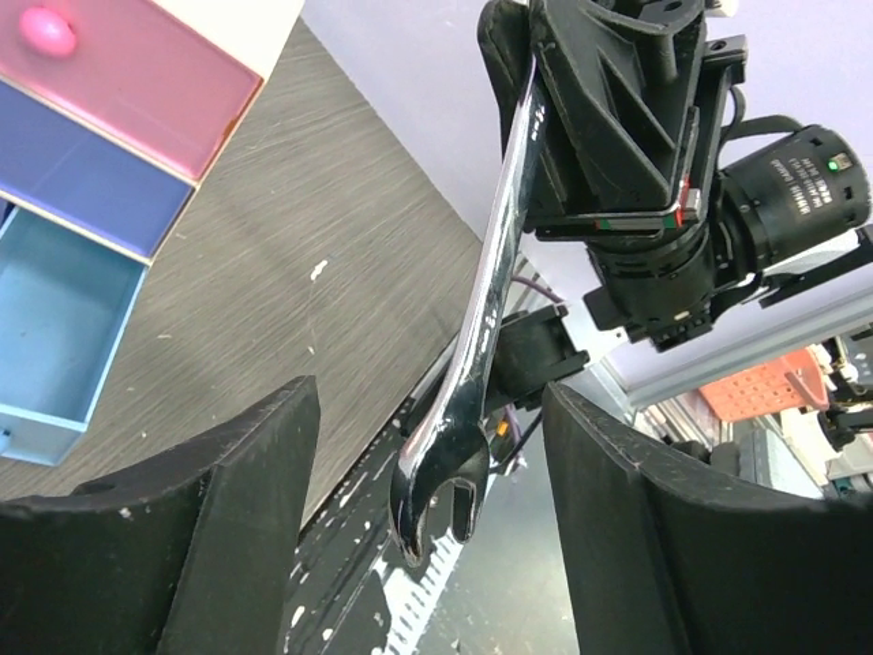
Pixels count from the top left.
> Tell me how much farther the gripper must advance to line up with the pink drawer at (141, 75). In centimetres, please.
Roughly 15.0 cm
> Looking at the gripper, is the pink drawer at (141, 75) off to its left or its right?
Left
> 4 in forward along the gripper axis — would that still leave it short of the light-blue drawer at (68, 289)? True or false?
True
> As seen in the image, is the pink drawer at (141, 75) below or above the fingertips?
Above
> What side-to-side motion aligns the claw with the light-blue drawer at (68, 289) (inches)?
Left: 9.9 in
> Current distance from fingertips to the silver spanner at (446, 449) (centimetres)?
Roughly 2.5 cm
